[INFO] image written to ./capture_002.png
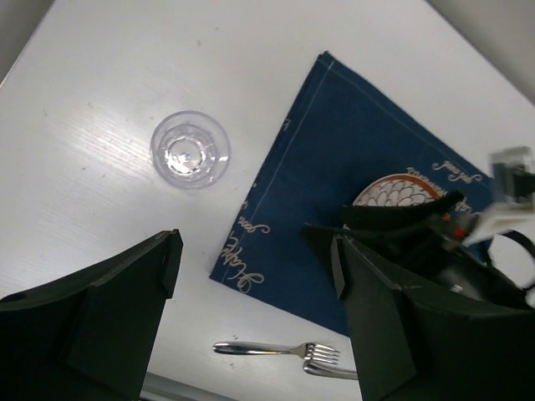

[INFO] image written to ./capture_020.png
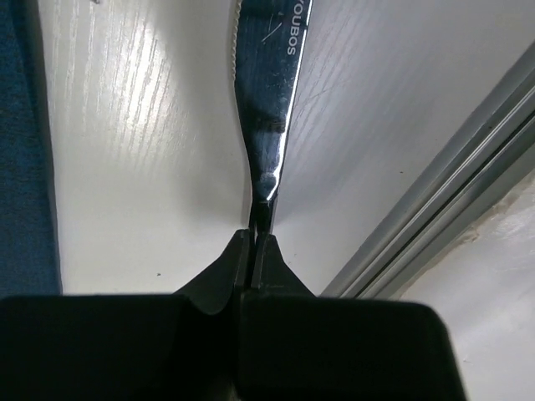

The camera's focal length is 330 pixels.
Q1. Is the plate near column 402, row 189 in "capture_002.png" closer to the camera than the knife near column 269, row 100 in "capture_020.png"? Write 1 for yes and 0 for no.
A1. 0

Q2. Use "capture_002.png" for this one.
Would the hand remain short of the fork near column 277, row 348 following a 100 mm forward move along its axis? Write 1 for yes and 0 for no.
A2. 0

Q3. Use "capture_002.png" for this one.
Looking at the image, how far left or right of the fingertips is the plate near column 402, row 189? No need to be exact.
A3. Right: 217 mm

